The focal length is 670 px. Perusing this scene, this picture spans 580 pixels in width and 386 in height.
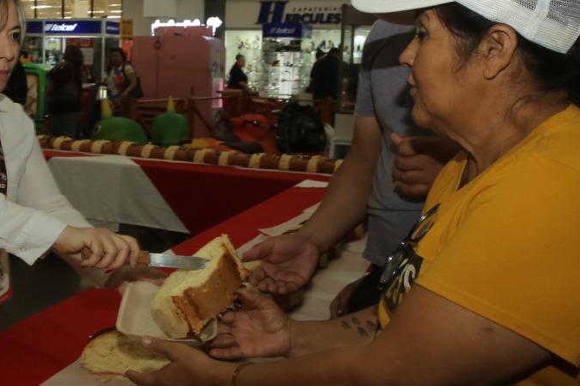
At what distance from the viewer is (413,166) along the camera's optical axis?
78.8 inches

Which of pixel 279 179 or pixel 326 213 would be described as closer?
pixel 326 213

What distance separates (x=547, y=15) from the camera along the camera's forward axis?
117 centimetres

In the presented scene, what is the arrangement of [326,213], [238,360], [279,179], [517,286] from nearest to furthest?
[517,286] < [238,360] < [326,213] < [279,179]

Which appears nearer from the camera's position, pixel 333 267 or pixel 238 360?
pixel 238 360

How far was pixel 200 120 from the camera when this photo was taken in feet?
34.5

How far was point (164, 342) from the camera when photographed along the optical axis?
4.60 ft

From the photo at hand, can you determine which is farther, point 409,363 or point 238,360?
point 238,360

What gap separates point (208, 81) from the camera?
11.3 m

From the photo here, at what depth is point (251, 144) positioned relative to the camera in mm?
6060

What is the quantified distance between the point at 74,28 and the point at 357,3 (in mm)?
17207

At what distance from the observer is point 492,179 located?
1.10m

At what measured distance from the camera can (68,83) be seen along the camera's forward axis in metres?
7.95

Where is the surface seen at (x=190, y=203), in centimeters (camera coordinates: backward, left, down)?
(-468, 71, 7)

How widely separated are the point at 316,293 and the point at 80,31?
16479mm

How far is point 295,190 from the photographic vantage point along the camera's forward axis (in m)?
3.97

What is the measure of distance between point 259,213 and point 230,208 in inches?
49.9

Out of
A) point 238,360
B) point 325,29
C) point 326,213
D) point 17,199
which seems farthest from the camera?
point 325,29

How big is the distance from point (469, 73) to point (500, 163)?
18cm

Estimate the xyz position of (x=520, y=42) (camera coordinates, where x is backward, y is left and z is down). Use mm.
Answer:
(-1197, -368, -251)

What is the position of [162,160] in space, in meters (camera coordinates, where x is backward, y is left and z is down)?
(-4.81, 0.95, -0.24)

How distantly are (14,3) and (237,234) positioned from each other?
147 cm

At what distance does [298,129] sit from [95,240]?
23.2 feet
